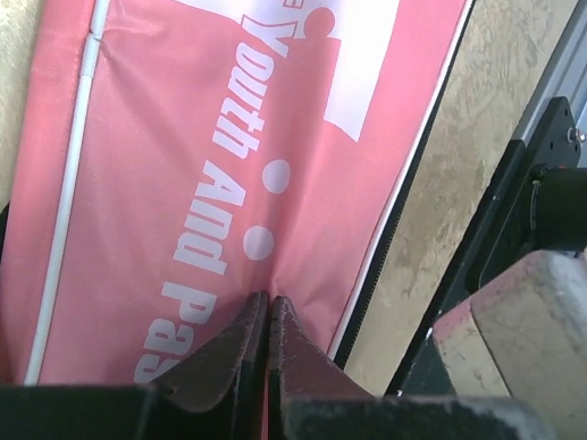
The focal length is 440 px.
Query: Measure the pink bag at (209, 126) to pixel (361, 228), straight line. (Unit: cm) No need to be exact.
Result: 6 centimeters
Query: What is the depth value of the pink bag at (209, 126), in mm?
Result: 149 millimeters
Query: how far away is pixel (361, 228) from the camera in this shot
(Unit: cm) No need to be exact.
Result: 16 centimeters
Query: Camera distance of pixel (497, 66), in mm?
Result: 314 millimeters
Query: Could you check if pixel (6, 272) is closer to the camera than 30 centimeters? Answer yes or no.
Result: Yes
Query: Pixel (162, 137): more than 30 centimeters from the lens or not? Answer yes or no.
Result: No
